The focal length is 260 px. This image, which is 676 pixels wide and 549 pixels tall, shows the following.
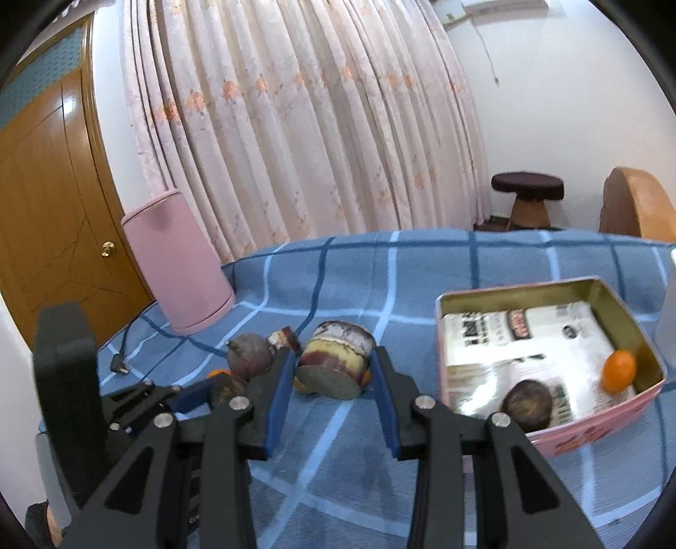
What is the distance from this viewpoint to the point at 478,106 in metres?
1.624

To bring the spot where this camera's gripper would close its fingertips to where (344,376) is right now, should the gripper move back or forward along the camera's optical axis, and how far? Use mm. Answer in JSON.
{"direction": "back", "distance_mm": 18}

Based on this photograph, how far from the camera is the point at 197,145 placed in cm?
81.9

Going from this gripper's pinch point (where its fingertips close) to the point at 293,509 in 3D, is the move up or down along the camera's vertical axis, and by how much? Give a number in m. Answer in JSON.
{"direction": "down", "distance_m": 0.118}

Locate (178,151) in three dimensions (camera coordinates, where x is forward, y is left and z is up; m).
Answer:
(0.776, 0.589, 0.536)

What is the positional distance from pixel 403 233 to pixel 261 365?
0.245 meters

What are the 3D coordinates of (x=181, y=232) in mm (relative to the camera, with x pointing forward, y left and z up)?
(349, 231, 88)

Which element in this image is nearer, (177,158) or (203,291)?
(203,291)

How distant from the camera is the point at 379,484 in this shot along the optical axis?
0.450 ft

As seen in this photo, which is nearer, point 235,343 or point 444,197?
point 235,343

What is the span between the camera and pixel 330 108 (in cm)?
106.1

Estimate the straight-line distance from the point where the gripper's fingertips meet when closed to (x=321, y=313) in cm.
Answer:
21.0

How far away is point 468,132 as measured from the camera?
165.3cm

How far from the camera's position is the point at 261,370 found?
0.248m

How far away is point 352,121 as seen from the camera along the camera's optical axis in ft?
3.706

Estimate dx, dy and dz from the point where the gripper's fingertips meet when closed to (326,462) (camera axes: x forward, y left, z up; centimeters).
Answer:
(3.3, 0.4, -9.3)

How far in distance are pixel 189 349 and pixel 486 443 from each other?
385 millimetres

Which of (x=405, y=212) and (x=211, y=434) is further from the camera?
(x=405, y=212)

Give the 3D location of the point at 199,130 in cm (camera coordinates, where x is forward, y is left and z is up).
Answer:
(79.4, 52.2, 63.5)

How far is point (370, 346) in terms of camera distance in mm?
125

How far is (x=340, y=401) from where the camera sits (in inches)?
8.41

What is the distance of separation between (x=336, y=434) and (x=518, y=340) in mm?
189

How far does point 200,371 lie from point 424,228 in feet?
5.433

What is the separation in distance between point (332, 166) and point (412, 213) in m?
0.626

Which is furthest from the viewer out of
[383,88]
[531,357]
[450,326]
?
[383,88]

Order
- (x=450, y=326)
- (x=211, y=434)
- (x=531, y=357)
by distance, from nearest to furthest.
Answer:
1. (x=211, y=434)
2. (x=531, y=357)
3. (x=450, y=326)

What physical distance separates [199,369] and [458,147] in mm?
2161
